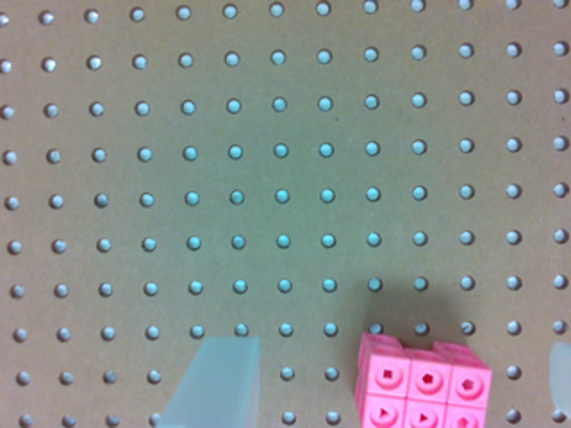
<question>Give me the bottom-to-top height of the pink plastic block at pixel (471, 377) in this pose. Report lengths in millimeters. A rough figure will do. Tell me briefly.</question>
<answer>I'd say 38 mm.</answer>
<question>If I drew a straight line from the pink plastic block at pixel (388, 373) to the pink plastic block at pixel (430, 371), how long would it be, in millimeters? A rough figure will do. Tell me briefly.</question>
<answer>It comes to 20 mm.</answer>
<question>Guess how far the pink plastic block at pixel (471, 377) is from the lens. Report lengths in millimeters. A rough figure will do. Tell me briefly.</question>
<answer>I'd estimate 262 mm.</answer>
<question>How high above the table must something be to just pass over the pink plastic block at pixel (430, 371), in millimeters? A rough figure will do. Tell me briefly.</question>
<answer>Its top is 38 mm up.</answer>
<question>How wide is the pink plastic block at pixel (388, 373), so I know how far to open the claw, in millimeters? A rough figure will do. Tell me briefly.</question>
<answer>About 19 mm.</answer>
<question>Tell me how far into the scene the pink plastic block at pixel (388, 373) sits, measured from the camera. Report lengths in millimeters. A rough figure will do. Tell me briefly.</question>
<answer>Somewhere near 264 mm.</answer>
